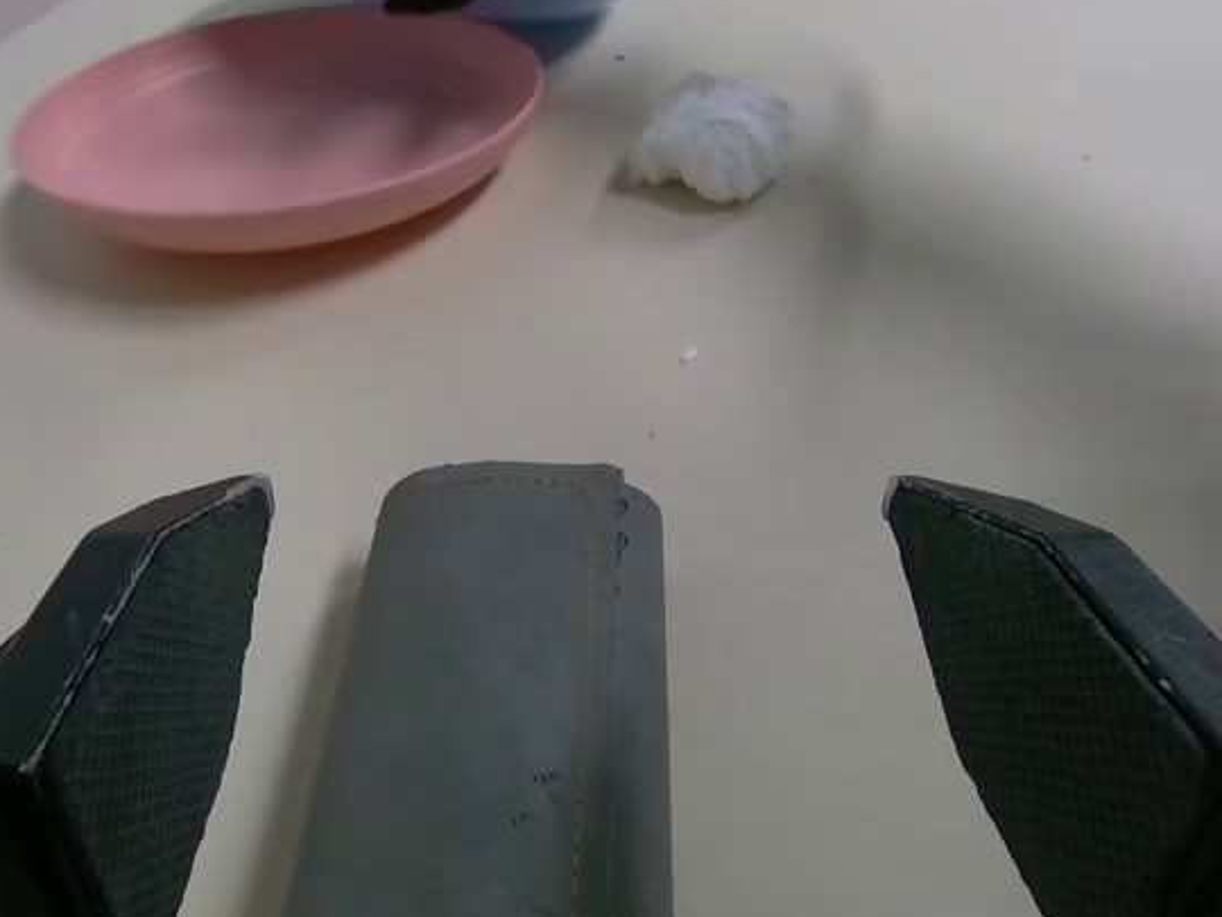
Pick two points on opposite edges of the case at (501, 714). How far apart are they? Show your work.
Physical size: about 6.1 cm
Edge pixels: (333, 714), (666, 714)
Apparent size = 666 - 333 = 333 px
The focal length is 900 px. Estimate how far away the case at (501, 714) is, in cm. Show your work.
Depth = focal length * physical size / apparent size = 900 * 6.1 / 333 = 16.5 cm
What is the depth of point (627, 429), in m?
0.236
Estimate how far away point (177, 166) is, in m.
0.352
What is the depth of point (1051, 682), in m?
0.072
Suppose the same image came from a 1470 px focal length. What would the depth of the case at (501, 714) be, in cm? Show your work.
Depth = focal length * physical size / apparent size = 1470 * 6.1 / 333 = 26.9 cm
